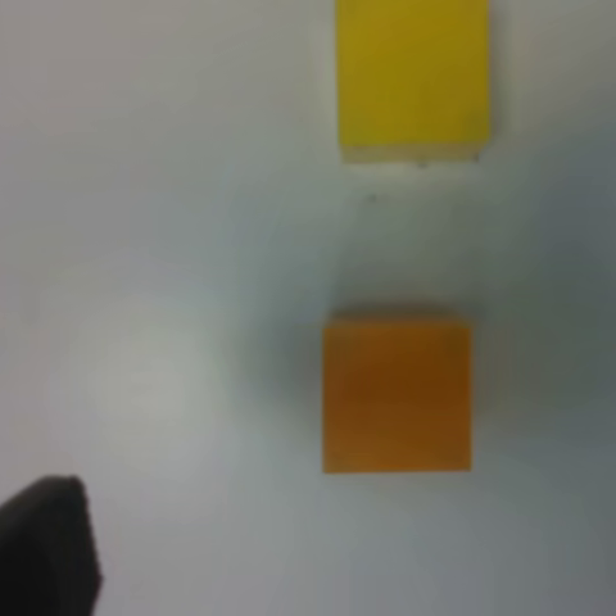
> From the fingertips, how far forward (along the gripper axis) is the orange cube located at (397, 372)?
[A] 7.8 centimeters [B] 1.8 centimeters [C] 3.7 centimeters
[A] 7.8 centimeters
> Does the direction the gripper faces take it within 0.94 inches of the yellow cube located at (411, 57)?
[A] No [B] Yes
[A] No
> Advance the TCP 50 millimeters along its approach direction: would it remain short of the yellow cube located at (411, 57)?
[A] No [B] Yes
[B] Yes
